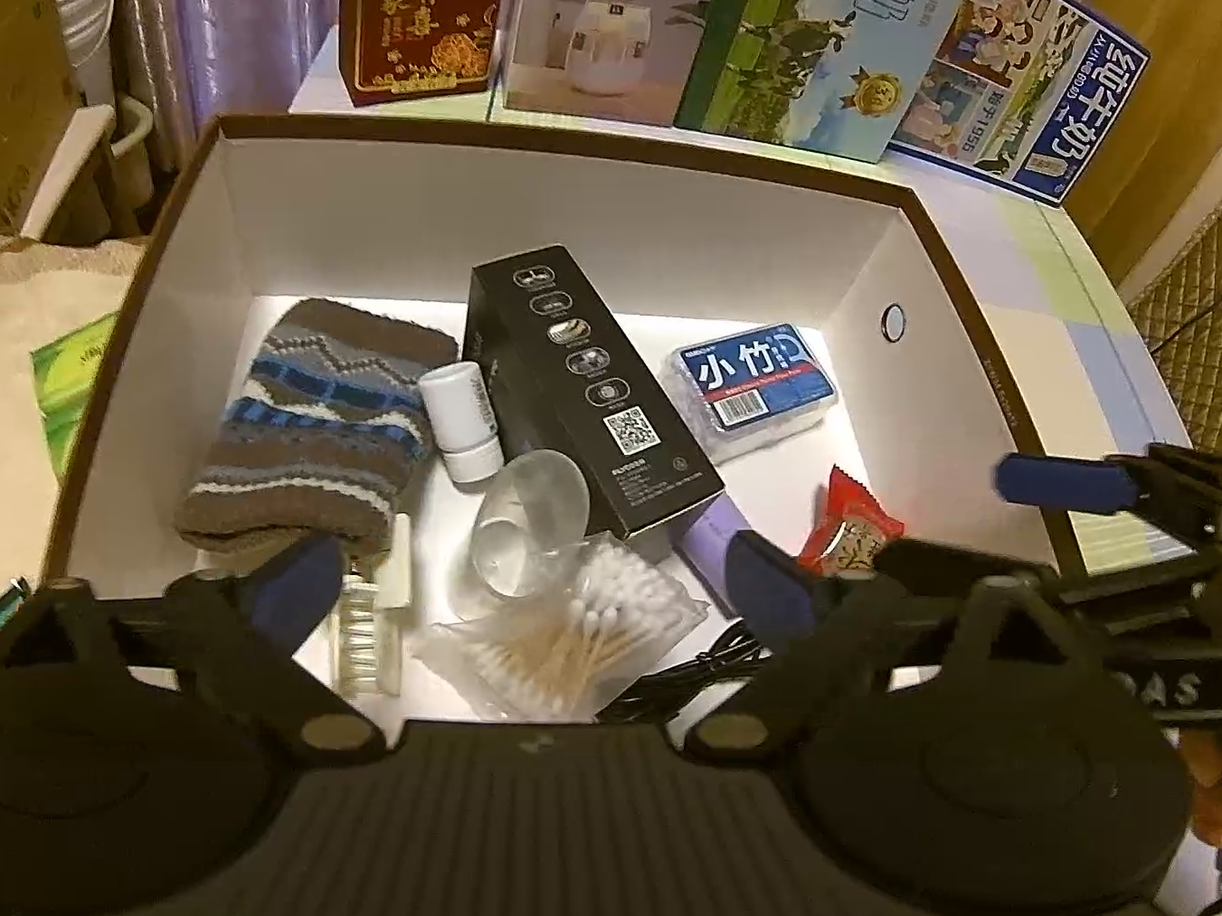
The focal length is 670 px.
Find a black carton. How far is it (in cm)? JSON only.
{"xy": [570, 386], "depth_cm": 24.2}
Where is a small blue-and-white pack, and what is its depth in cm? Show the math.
Pixel: (745, 391)
Edge pixels: (729, 336), (772, 441)
Span in the image = sqrt((772 - 729)^2 + (441 - 336)^2) = 113 px
Physical span: about 5.8 cm
Distance from the camera = focal length * physical span / span in the image = 670 * 5.8 / 113 = 34.4 cm
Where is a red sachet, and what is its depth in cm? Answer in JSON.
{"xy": [851, 529], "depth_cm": 28.1}
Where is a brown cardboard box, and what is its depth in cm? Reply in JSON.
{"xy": [7, 97], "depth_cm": 68.1}
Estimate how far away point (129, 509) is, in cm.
18.6
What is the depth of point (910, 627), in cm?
7.8
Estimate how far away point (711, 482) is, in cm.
22.9
